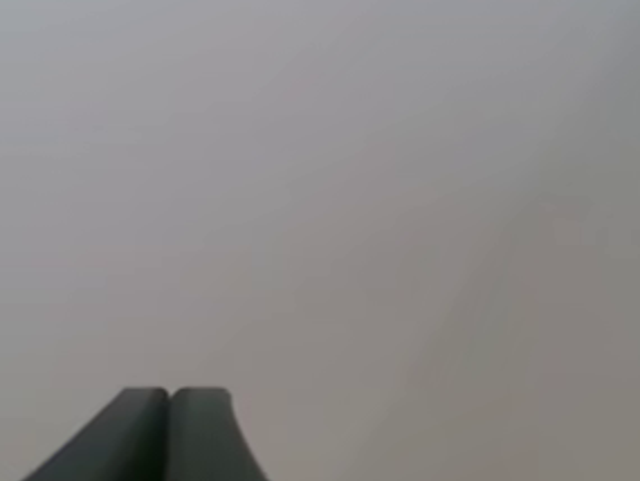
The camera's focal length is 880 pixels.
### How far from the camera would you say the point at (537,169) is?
514 mm

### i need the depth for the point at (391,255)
504 mm

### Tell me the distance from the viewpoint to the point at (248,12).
451 mm

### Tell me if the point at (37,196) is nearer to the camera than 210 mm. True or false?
false

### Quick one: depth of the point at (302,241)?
488 mm

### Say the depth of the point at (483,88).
495 mm

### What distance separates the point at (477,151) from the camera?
502 mm

